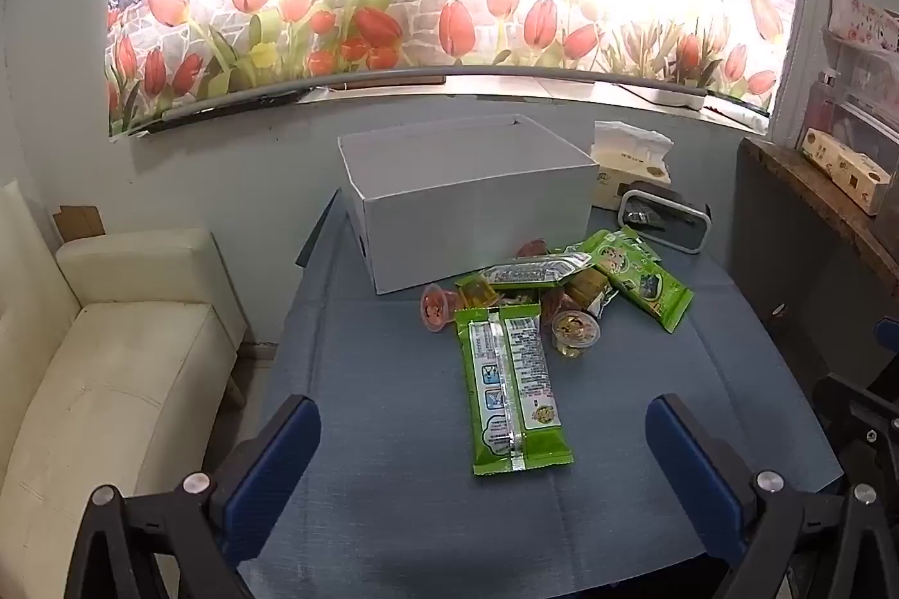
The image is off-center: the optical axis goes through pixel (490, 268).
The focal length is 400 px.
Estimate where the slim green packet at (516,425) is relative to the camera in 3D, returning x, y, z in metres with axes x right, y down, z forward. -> (0.022, 0.113, 0.298)
